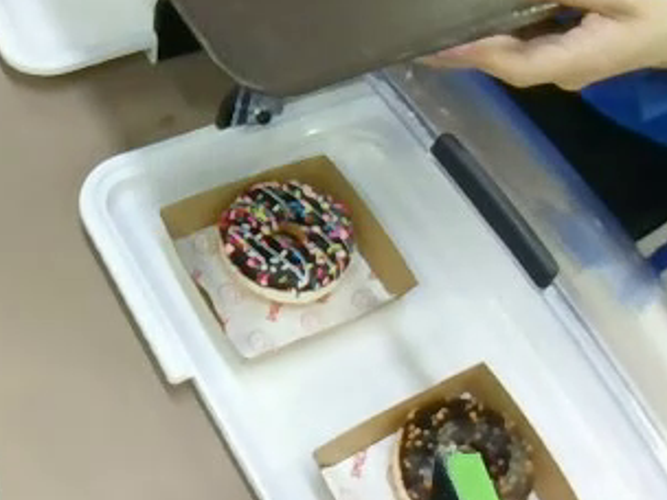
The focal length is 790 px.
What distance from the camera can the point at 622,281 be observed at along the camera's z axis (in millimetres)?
407

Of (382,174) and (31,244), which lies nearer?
(31,244)

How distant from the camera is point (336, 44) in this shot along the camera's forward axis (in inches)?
17.56

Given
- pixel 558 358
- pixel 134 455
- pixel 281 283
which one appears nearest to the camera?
pixel 134 455

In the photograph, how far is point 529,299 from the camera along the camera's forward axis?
1.999 ft

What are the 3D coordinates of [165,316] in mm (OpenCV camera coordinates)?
(-107, 43, 504)

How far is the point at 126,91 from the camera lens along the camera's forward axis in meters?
0.638

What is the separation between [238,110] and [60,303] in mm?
191

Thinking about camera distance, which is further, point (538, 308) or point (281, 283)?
point (538, 308)

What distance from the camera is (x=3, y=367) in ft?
1.585

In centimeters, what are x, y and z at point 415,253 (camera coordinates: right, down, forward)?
(6.3, 0.2, 60.7)

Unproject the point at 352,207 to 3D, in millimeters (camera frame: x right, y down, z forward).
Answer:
(14, -31, 585)

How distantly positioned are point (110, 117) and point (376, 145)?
0.219 metres

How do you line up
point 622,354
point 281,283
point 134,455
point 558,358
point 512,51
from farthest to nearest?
point 558,358 > point 281,283 > point 134,455 > point 512,51 > point 622,354

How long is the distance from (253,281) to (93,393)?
12.9 centimetres

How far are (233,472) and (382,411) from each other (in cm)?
10.1

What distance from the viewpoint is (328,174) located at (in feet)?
1.955

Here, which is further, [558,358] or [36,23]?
[36,23]

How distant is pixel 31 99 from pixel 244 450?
0.341 m

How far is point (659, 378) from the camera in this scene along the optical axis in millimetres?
366

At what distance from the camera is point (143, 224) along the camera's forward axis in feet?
1.823

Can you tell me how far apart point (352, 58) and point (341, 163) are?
20.3 centimetres

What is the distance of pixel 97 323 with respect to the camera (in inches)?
20.34
